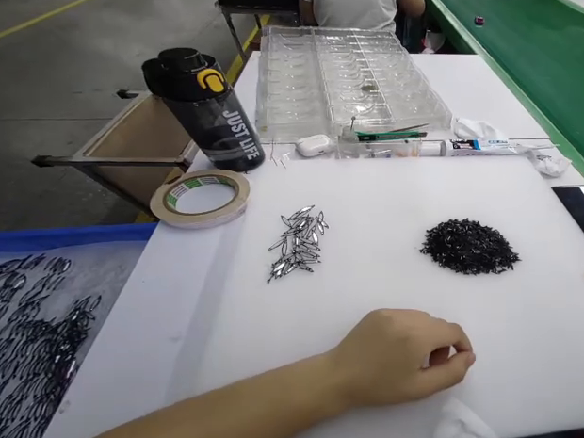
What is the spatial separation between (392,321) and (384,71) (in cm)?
62.9

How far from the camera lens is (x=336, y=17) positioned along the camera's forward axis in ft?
3.34

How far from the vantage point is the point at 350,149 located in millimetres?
441

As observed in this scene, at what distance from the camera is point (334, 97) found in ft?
1.74

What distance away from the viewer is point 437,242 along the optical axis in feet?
1.03

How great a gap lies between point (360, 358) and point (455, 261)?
153mm

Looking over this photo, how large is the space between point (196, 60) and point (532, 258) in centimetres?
45.9

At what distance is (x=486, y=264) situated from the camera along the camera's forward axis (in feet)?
0.95

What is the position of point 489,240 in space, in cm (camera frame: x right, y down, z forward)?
(21.8, 3.8, 29.9)

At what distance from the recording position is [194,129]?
1.343ft

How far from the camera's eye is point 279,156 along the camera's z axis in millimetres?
480

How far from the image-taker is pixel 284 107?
0.52m

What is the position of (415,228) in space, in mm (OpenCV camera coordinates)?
(144, 18, 339)

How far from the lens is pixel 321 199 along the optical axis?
393mm

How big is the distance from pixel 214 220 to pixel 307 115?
288 millimetres

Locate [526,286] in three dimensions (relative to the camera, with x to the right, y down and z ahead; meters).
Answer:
(0.237, 0.099, 0.269)

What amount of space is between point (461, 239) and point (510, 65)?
725mm
